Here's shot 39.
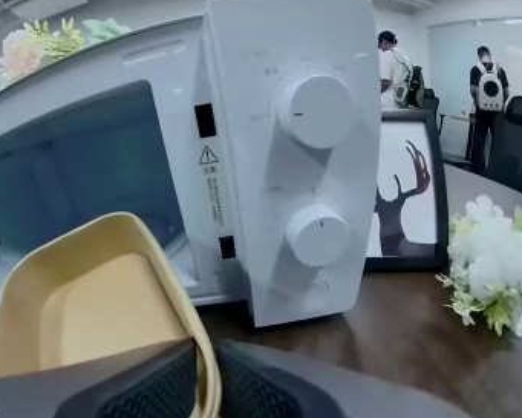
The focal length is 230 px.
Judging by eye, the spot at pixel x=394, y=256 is 11.0 inches from the camera.
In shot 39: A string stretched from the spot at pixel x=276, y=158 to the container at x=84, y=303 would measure 6.6 inches.
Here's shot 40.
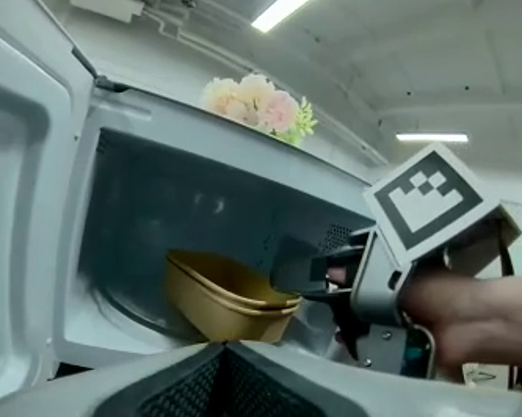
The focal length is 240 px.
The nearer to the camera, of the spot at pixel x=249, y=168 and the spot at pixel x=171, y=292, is the spot at pixel x=249, y=168.
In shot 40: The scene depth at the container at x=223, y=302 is 7.9 inches.
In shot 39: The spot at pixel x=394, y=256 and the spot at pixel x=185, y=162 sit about 10.5 inches from each other.
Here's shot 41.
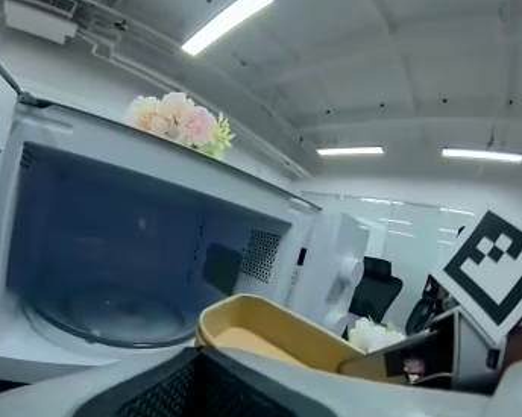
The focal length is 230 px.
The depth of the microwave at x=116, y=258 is 14.2 inches.
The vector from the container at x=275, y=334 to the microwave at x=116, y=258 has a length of 12.6 inches.
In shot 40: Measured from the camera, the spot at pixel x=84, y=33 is 90.4 inches away.
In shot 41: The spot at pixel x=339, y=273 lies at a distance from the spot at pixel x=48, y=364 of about 13.4 inches.
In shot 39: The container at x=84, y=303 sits 5.0 inches from the camera.
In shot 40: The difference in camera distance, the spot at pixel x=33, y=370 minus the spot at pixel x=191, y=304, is -4.9 inches.
